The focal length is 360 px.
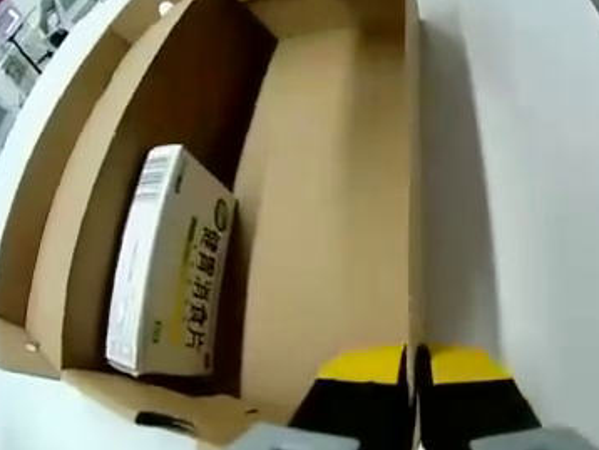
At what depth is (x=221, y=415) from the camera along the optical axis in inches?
5.02

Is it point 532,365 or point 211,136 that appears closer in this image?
point 532,365

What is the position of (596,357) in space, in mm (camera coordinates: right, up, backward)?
(135, -71, -118)

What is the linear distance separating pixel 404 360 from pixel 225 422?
75mm

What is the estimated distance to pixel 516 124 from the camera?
17.8 cm

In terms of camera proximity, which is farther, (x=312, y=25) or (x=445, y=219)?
(x=312, y=25)

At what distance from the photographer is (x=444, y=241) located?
0.565ft

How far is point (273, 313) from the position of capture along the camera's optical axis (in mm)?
192

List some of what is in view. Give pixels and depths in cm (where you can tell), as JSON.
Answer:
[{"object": "smooth white table", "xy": [566, 201], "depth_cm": 15.0}, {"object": "small carton", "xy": [166, 261], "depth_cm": 16.7}, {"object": "open shoe box", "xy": [330, 168], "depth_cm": 21.2}, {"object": "upright lid", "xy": [412, 117]}]

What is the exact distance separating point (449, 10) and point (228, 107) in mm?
196

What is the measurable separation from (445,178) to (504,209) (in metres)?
0.038

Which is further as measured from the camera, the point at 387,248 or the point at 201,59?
the point at 201,59

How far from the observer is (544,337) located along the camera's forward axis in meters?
0.134

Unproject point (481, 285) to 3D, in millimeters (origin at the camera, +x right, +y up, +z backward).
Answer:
(87, -32, -157)

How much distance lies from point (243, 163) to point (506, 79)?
0.189 m

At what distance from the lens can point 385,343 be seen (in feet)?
0.533

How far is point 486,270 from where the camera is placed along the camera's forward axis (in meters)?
0.158

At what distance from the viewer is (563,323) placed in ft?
0.432
